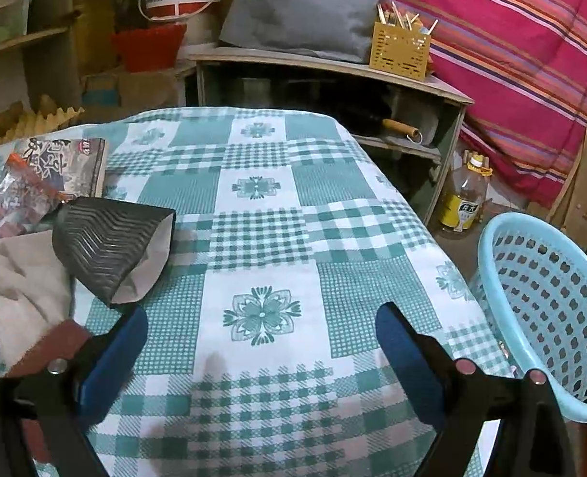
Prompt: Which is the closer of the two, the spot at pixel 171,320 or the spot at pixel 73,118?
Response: spot at pixel 171,320

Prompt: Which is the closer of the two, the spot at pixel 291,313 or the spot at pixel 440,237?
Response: spot at pixel 291,313

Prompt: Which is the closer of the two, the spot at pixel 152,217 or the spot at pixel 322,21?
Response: spot at pixel 152,217

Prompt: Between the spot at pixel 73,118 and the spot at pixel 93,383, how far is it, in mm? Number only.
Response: 847

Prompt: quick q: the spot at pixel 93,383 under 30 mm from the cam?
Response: No.

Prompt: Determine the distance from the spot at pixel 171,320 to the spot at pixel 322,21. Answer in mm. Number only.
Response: 800

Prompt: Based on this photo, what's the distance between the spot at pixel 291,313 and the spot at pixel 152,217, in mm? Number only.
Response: 110

